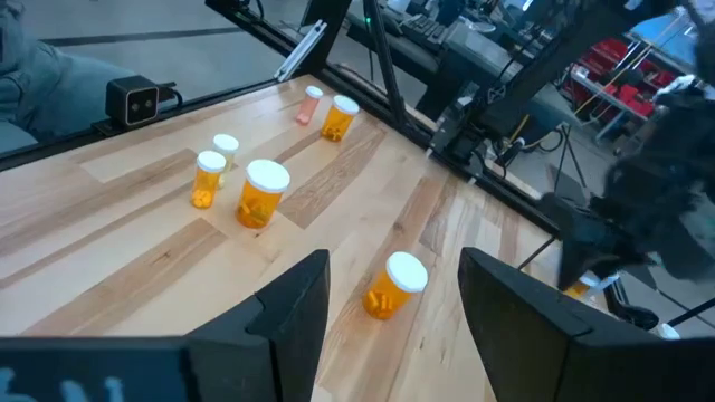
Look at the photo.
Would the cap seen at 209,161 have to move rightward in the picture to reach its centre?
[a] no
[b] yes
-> [b] yes
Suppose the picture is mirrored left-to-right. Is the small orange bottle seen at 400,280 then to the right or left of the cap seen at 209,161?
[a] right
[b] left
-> [b] left
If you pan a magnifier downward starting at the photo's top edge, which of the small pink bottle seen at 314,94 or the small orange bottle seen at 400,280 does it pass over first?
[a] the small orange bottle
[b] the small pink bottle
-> [b] the small pink bottle
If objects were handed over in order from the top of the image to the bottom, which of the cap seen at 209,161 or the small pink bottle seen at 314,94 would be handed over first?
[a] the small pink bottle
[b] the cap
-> [a] the small pink bottle
